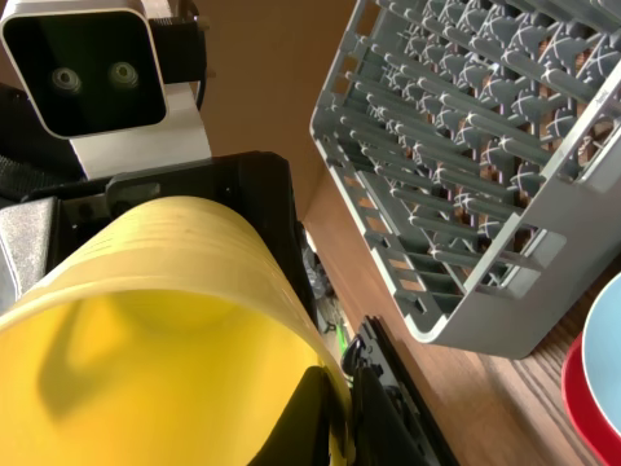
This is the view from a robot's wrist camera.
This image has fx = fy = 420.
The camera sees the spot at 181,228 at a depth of four inches.
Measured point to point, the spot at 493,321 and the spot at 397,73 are sixteen inches apart.
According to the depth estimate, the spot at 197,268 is three inches from the camera.
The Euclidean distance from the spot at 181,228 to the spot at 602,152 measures ten inches.
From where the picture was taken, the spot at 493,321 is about twelve inches away.
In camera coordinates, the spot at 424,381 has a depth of eighteen inches.
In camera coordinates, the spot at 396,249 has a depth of seventeen inches.
